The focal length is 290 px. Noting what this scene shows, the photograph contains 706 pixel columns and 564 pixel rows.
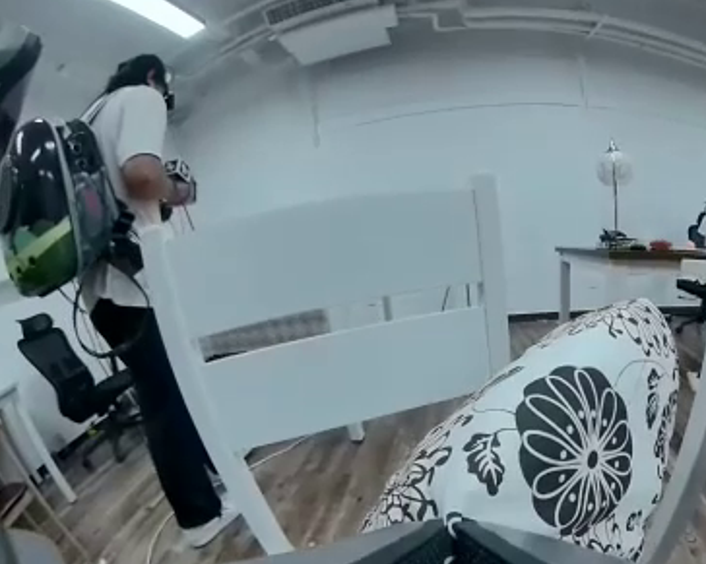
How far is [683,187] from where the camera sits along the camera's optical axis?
1809 mm

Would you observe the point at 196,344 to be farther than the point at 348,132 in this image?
No

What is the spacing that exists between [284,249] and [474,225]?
18.0cm

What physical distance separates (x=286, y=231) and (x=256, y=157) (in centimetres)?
345.0

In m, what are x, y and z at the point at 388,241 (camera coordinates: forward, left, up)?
(0.281, -0.032, 0.039)

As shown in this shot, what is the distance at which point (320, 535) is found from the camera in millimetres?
728

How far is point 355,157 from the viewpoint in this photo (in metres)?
2.981

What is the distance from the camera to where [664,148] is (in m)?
1.869

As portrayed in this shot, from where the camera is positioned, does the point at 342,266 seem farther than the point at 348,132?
No

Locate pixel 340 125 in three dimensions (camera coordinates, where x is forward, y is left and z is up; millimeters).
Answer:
(2985, 186, 1553)

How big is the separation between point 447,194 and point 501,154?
2.793 m

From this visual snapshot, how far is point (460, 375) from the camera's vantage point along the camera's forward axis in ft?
0.926

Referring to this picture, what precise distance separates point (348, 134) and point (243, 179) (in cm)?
123.9

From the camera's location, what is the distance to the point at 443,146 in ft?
8.824

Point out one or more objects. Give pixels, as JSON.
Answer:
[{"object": "cushion", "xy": [580, 433]}]

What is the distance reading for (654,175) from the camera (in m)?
1.943

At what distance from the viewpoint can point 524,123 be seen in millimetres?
2399

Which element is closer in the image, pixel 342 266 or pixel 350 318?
pixel 342 266
